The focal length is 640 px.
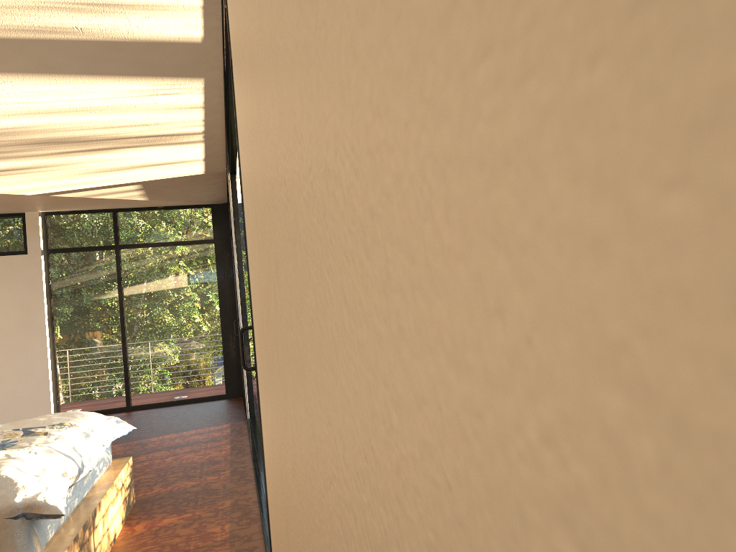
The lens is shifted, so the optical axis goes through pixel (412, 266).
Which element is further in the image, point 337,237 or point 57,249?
point 57,249

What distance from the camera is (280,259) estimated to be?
1.89 feet

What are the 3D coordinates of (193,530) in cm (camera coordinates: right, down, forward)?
(-109, 131, 315)

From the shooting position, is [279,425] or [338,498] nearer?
[338,498]

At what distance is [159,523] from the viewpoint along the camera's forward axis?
10.9ft

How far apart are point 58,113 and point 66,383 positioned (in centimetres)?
486

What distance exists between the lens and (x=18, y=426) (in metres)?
3.24

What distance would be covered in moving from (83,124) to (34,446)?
90.0 inches

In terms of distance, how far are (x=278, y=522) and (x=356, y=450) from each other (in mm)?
827

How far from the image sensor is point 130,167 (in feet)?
17.6

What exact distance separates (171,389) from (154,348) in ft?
1.80

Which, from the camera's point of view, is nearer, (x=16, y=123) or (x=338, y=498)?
(x=338, y=498)

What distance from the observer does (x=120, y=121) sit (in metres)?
4.17

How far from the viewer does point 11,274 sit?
738 cm

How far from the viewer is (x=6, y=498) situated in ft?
6.97

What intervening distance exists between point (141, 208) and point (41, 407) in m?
2.60

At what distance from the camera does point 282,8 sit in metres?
0.41

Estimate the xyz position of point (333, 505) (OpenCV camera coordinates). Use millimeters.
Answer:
(-45, 135, 360)

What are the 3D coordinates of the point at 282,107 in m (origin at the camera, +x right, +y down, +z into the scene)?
(-0.09, -0.12, 0.46)

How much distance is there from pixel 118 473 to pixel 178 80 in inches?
87.5

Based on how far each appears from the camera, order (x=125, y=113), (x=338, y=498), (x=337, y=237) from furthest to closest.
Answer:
(x=125, y=113)
(x=338, y=498)
(x=337, y=237)

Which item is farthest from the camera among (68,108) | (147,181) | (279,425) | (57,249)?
(57,249)

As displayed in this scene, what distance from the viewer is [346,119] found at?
24 cm
